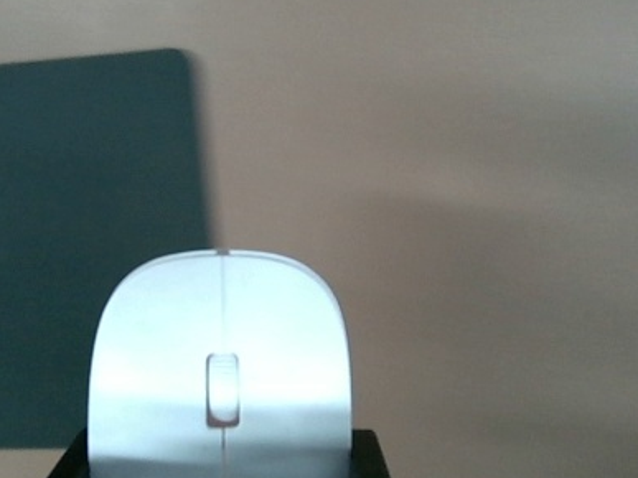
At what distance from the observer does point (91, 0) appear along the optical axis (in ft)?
0.90

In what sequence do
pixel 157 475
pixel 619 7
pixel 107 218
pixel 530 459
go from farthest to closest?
pixel 530 459 > pixel 107 218 > pixel 619 7 > pixel 157 475

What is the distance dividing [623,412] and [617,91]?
0.16 m

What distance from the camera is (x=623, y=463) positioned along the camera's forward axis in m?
0.34

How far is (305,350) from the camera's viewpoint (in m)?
0.14

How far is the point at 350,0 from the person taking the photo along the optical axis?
0.28m

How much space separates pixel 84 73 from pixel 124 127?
0.03m

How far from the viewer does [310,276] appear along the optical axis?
14.0 cm

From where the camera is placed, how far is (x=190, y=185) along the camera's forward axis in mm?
297

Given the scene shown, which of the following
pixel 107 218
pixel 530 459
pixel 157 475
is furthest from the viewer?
pixel 530 459

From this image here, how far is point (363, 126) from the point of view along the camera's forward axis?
28.9 centimetres

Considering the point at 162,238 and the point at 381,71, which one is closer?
the point at 381,71

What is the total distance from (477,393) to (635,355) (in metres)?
0.08

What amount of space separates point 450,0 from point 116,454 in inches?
8.92

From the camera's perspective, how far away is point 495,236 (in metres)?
0.30

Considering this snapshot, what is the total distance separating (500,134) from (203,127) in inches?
5.23

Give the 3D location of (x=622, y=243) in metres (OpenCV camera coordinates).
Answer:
(0.138, 0.002, 0.303)

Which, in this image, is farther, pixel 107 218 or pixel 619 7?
pixel 107 218

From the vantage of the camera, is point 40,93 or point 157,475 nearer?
point 157,475

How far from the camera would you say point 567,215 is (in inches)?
11.80

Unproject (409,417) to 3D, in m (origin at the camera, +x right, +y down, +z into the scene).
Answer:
(0.045, 0.091, 0.329)

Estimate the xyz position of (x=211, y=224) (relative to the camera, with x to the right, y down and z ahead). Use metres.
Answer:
(-0.051, -0.007, 0.302)

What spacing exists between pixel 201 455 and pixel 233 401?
1.4cm
